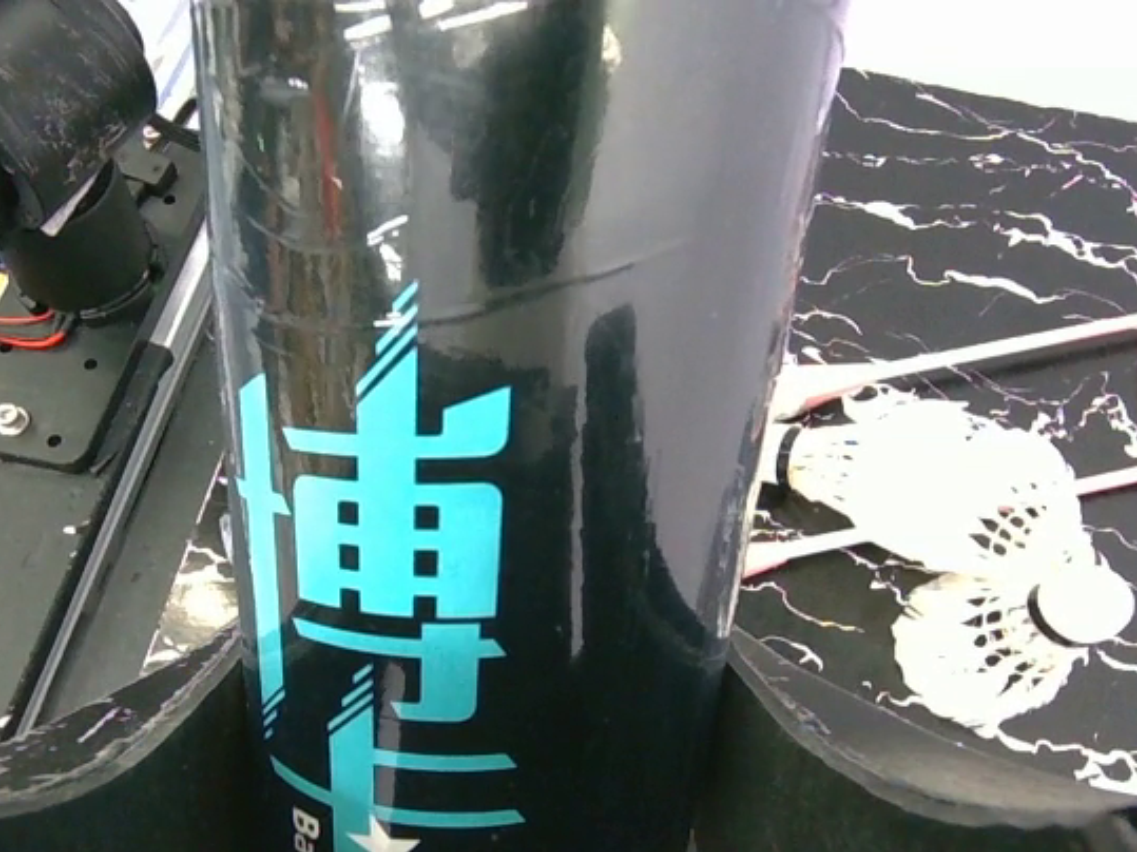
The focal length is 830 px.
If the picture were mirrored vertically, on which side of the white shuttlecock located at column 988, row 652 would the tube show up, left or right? Left.
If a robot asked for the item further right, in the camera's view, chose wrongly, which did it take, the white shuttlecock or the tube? The tube.
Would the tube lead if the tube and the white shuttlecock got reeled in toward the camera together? Yes.
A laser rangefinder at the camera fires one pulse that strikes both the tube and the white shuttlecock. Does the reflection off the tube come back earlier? Yes.
